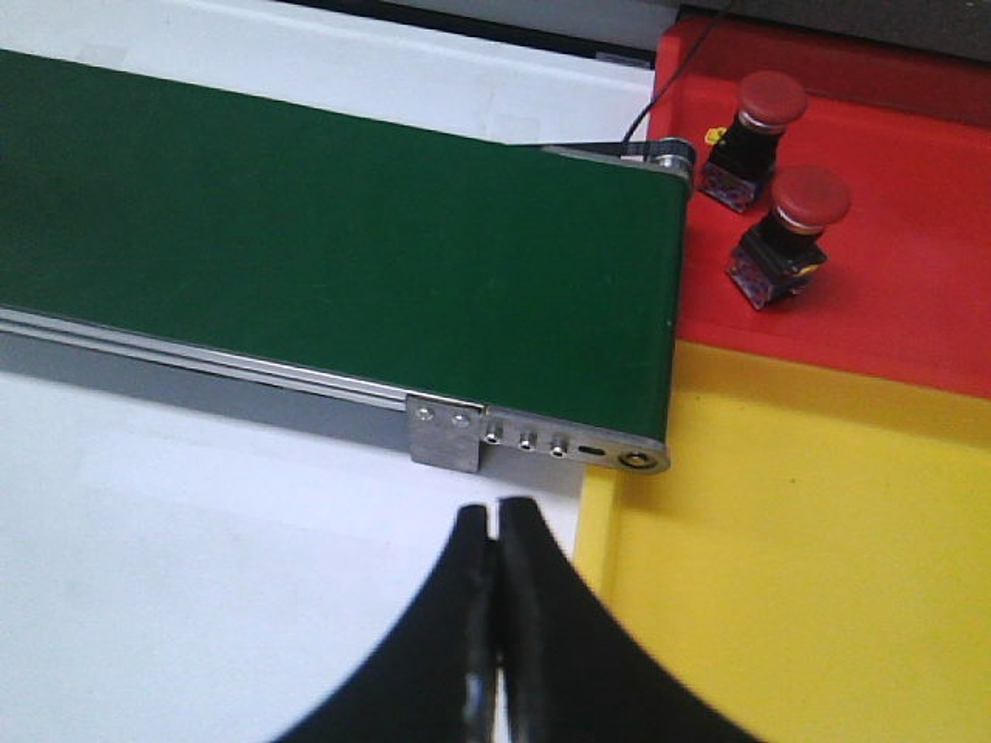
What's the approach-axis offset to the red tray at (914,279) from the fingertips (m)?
Close to 0.341 m.
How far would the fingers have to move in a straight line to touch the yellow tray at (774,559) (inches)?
About 11.2 in.
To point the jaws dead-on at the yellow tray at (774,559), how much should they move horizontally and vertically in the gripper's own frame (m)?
Shift 0.129 m to the right and 0.146 m down.
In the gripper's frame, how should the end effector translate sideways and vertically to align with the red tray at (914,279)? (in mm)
The sideways and vertical offset from the gripper's axis to the red tray at (914,279) is 243 mm to the right and 46 mm down.
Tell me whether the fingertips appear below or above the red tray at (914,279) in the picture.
The fingertips appear below the red tray at (914,279) in the picture.
